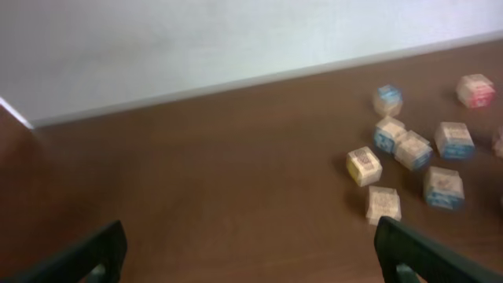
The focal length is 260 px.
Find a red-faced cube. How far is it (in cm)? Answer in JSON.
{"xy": [475, 86], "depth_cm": 41.1}
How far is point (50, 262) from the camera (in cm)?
6.2
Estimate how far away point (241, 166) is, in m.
0.418
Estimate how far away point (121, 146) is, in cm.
50.8
